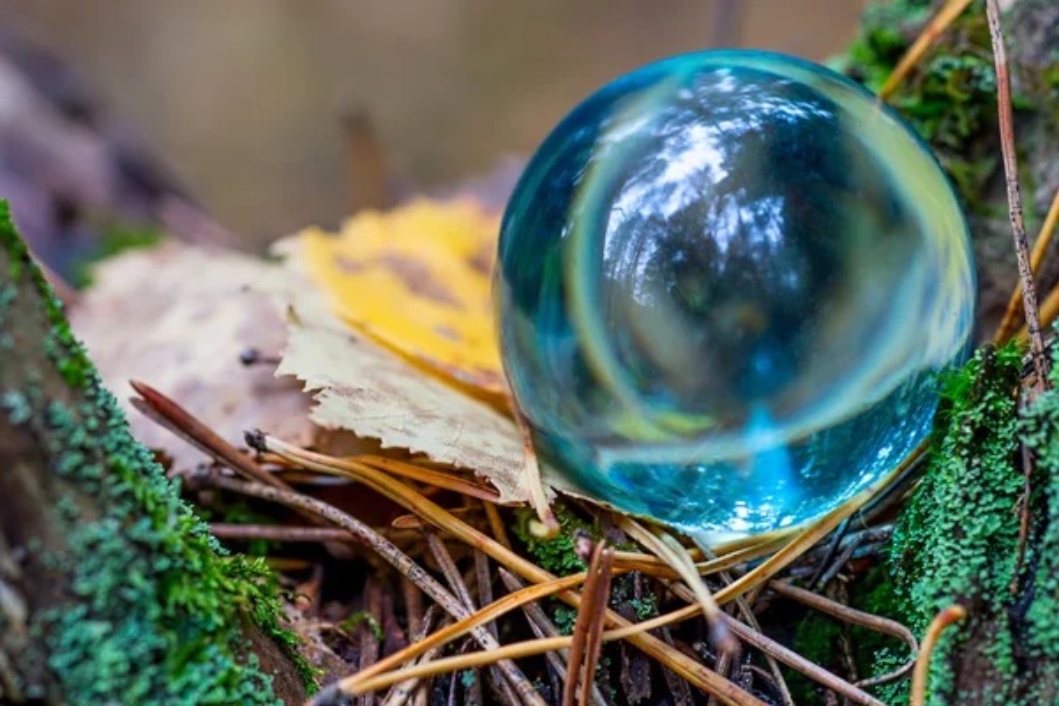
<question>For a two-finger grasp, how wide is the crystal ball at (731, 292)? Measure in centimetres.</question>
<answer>Roughly 4.8 centimetres.</answer>
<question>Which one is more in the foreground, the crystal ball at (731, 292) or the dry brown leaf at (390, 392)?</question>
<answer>The nearer one is the crystal ball.</answer>
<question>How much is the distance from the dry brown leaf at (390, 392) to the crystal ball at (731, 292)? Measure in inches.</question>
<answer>Roughly 1.7 inches in a straight line.</answer>
